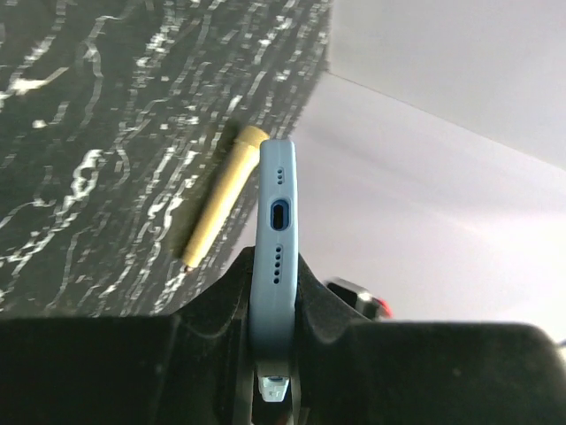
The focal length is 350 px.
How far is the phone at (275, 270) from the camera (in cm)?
9.3
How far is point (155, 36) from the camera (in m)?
0.28
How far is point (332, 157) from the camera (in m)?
0.88
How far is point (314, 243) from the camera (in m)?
0.84
